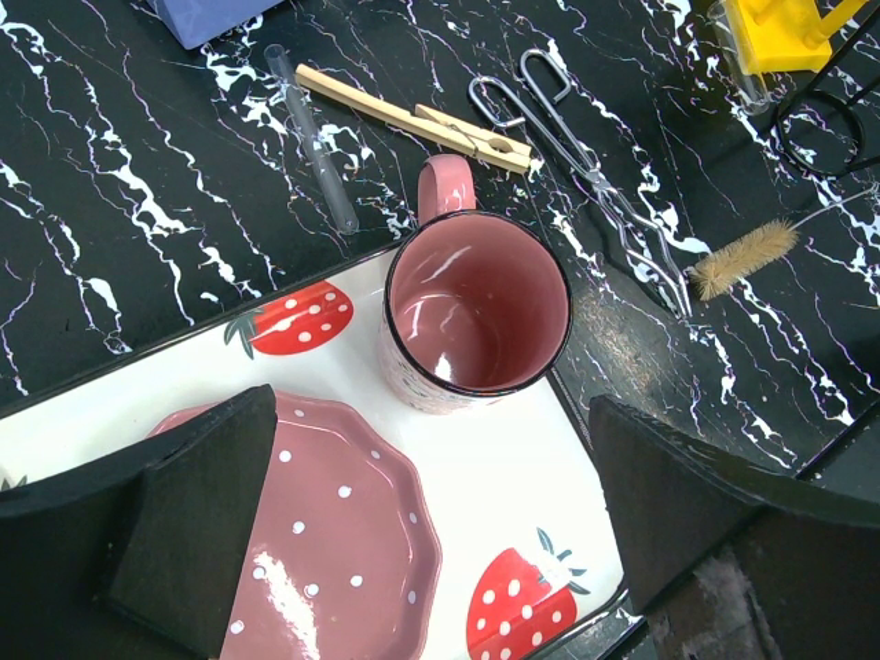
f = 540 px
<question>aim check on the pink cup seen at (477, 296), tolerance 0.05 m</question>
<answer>no</answer>
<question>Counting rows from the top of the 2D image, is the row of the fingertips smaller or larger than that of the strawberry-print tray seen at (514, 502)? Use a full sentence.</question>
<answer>The row number is smaller for the fingertips.</answer>
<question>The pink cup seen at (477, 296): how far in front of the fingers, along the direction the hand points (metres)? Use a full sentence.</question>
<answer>Along the tool axis, the pink cup seen at (477, 296) sits beyond the tool tip by 0.152 m.</answer>
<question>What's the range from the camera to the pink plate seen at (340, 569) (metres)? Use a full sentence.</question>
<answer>The distance between the lens and the pink plate seen at (340, 569) is 0.307 m.</answer>
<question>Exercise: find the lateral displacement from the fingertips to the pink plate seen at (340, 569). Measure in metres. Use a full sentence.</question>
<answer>Seen from the wrist camera, the pink plate seen at (340, 569) is offset from the fingertips by 0.057 m left.</answer>
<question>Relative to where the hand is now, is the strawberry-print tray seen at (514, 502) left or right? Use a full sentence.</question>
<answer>Aligning the TCP with the strawberry-print tray seen at (514, 502) requires a shift to the right.</answer>
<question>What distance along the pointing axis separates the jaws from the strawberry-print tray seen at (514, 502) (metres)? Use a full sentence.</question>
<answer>Counting only the direction the gripper points, the strawberry-print tray seen at (514, 502) is ahead of the jaw tips by 0.057 m.</answer>
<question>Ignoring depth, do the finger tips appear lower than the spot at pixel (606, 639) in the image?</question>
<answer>No.</answer>
